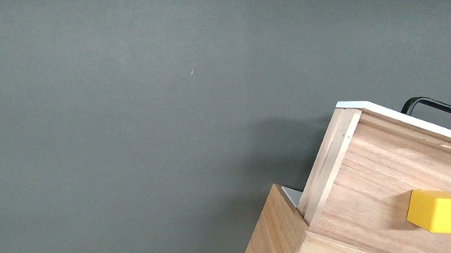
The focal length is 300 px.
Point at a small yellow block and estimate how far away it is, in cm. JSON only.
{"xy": [429, 212], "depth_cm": 42.2}
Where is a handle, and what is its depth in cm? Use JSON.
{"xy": [409, 105], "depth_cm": 40.8}
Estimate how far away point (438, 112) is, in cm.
53.8
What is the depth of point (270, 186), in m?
0.583
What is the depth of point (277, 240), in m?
0.465
